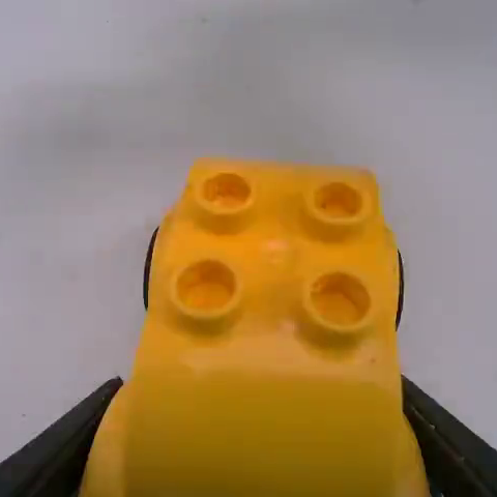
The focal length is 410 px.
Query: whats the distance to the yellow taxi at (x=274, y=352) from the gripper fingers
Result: Roughly 1.7 in.
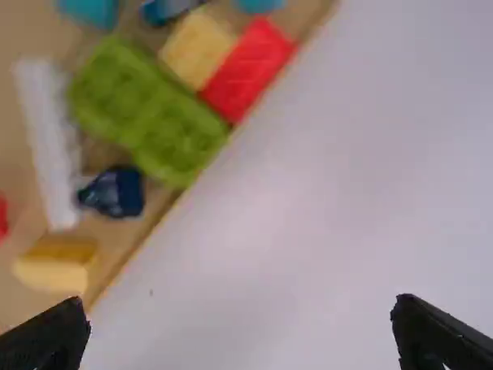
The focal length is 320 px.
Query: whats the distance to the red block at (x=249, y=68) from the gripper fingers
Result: Roughly 6.5 in.
